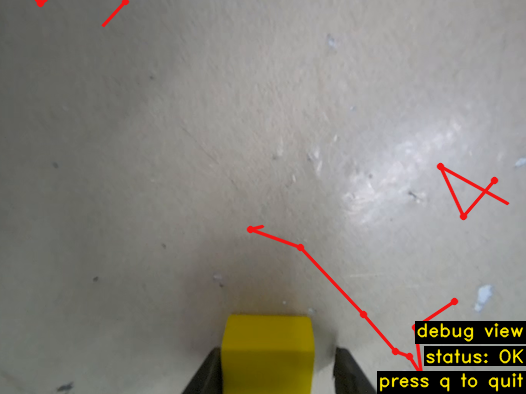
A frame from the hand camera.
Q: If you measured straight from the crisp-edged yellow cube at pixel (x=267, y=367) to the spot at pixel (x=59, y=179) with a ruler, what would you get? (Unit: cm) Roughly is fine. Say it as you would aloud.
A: nine centimetres
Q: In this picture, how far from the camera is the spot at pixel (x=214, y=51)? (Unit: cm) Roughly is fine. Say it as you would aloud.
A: seven centimetres
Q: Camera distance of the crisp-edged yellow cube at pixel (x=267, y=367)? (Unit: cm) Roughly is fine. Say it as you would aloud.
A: eight centimetres
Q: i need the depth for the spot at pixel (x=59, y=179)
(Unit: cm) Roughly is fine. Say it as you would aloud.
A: eight centimetres
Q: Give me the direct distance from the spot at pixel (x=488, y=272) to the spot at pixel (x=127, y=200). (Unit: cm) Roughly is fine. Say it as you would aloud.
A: thirteen centimetres
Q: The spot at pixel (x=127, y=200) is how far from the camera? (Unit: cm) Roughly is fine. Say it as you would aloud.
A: nine centimetres
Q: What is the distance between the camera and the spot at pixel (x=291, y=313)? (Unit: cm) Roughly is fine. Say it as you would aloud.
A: ten centimetres
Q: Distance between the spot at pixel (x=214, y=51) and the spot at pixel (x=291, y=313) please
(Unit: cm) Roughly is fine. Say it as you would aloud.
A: nine centimetres
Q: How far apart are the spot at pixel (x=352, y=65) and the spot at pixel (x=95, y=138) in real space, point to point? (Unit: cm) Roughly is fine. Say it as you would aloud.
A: eight centimetres
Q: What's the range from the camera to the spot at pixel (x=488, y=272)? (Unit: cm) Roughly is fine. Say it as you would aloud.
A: nine centimetres
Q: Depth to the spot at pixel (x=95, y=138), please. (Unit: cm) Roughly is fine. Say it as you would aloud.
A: eight centimetres
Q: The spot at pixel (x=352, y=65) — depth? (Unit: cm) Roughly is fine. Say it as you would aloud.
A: seven centimetres
